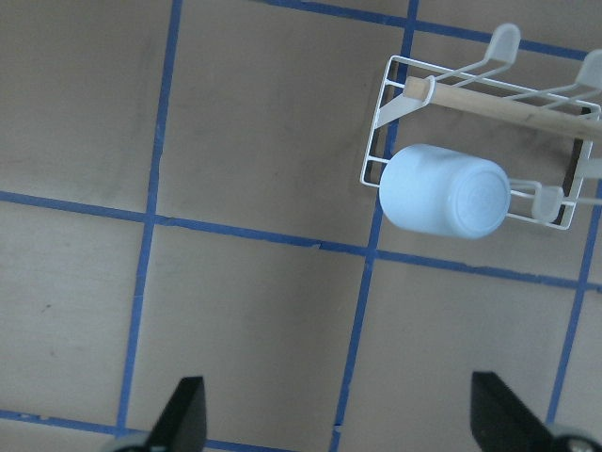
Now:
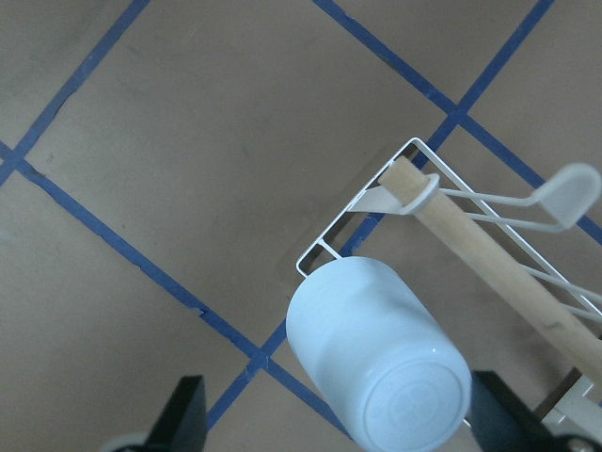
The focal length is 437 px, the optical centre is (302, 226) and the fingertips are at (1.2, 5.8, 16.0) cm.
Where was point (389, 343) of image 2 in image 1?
[451, 176]
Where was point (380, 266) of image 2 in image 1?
[419, 145]
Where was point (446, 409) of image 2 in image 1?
[498, 193]
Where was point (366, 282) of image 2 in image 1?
[418, 156]
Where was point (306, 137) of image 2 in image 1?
[322, 97]
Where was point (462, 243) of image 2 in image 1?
[463, 102]
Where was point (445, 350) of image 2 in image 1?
[483, 164]
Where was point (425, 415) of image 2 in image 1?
[489, 202]
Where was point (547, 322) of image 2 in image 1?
[525, 117]
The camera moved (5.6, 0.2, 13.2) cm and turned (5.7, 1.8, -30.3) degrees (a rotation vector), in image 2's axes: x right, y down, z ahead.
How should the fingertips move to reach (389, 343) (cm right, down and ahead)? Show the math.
Same point in image 1: (451, 176)
Lens distortion: small
Corrected for the turn = (451, 176) rotated by (-5.7, -1.8, 30.3) degrees = (430, 296)
Parallax in y = 296 − 343 = -47 px
Pixels from centre = 296 − 226 = 70 px
Depth = (focal length × move down − pixels from centre × move ahead) / parallax = (437 × 0.2 − 70 × 13.2) / (-47) = (87.4 − 924) / (-47) = -836.6 / (-47) = 17.8 cm
Right of the camera = (x − centre x) × depth / focal length = (389 − 302) × 17.8 / 437 = 3.5 cm
Down from the camera = (y − centre y) × depth / focal length = (343 − 226) × 17.8 / 437 = 4.8 cm
From the fingertips = (right, down, depth) − fingertips = (3.5, 4.8, 17.8) − (1.2, 5.8, 16.0) = (2.3, -1.0, 1.8) cm
Between the fingers? no
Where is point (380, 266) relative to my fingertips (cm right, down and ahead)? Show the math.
Same point in image 1: (419, 145)
Lens distortion: small
Corrected for the turn = (419, 145) rotated by (-5.7, -1.8, 30.3) degrees = (418, 253)
Parallax in x = 418 − 380 = 38 px
Pixels from centre = 418 − 302 = 116 px
Depth = (focal length × move right − pixels from centre × move ahead) / parallax = (437 × 5.6 − 116 × 13.2) / 38 = (2447.2 − 1531.2) / 38 = 916 / 38 = 24.1 cm
Right of the camera = (x − centre x) × depth / focal length = (380 − 302) × 24.1 / 437 = 4.3 cm
Down from the camera = (y − centre y) × depth / focal length = (266 − 226) × 24.1 / 437 = 2.2 cm
From the fingertips = (right, down, depth) − fingertips = (4.3, 2.2, 24.1) − (1.2, 5.8, 16.0) = (3.1, -3.6, 8.1) cm
Between the fingers? no
